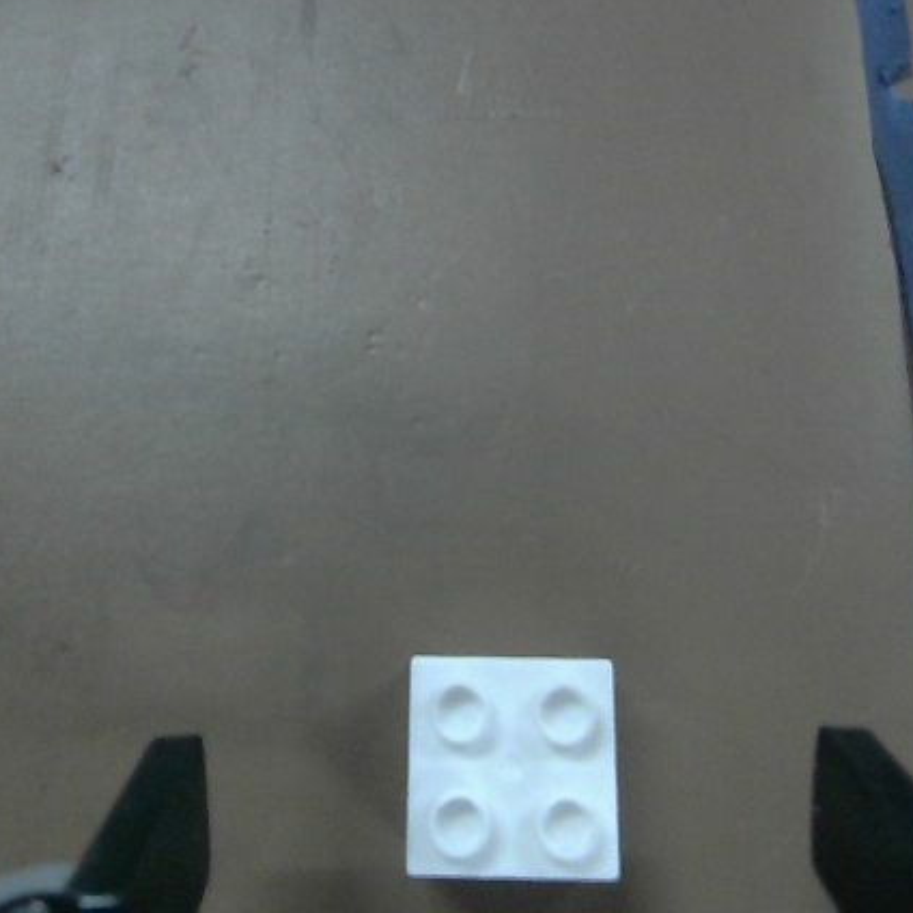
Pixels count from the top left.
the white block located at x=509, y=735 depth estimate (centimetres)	15.2
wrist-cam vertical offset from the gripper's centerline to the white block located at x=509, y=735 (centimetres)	up by 0.7
